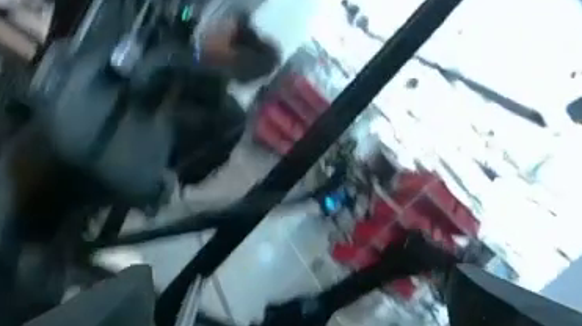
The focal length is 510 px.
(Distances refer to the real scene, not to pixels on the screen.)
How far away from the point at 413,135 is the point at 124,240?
14.665 ft

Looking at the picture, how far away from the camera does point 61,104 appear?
0.240 metres

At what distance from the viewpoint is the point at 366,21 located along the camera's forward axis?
4.934 meters

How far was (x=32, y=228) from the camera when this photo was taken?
24.7 centimetres

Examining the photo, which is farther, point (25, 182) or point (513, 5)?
point (513, 5)

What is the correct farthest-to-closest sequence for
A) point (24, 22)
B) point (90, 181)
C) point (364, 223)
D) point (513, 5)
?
1. point (364, 223)
2. point (513, 5)
3. point (24, 22)
4. point (90, 181)

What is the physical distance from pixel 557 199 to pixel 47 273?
4650 millimetres

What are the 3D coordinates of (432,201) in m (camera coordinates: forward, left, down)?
(4.855, -1.317, 0.369)

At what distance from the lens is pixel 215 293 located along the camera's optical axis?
315.5 centimetres

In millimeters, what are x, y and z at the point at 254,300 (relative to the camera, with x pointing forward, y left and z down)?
(3477, 254, 958)

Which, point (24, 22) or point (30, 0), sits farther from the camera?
point (30, 0)

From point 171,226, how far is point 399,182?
179.34 inches

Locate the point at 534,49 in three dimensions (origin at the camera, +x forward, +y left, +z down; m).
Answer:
(4.471, -2.033, -0.945)

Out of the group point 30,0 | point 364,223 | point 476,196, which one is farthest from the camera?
point 364,223

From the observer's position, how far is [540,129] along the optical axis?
4.408 meters

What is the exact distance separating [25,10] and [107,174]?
184.7cm

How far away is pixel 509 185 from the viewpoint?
4477 mm

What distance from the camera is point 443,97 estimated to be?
479.8 centimetres

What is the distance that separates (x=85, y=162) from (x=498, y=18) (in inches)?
183.20

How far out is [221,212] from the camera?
30.74 inches

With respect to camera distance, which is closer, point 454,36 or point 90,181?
point 90,181

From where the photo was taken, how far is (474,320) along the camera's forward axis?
94mm

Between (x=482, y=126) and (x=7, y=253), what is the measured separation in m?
4.757
